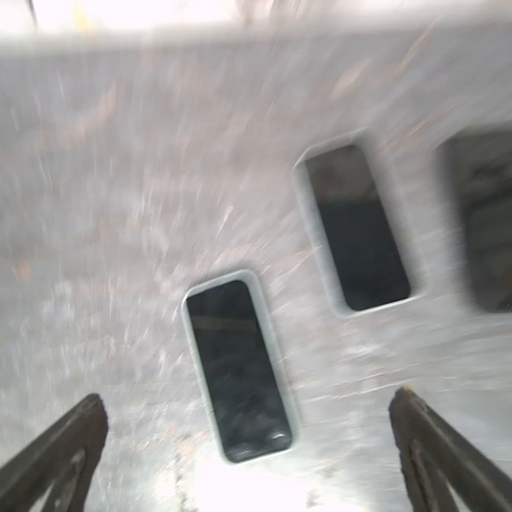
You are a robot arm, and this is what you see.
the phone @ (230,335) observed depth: 281 millimetres
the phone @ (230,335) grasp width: 67 millimetres
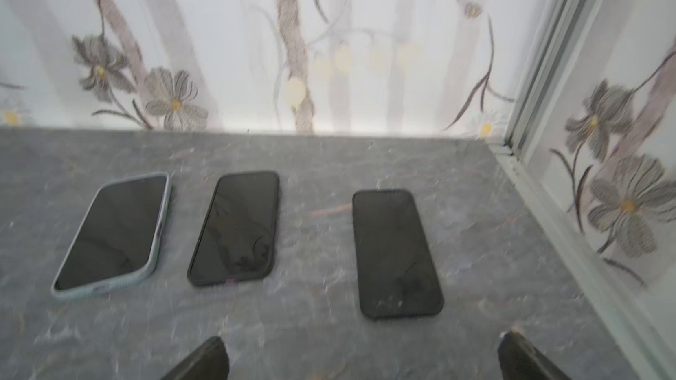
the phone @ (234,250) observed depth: 272 millimetres
